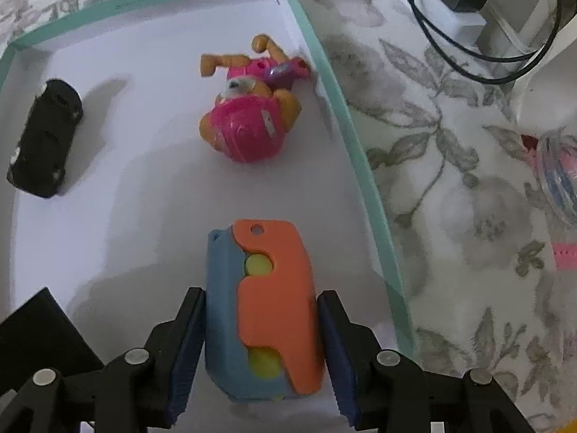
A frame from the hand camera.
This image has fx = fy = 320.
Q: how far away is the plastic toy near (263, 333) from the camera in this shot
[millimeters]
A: 100 mm
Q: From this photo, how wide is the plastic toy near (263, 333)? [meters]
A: 0.037 m
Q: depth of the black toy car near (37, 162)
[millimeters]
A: 141 mm
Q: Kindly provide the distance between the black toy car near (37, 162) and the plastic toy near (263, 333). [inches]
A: 5.7 in
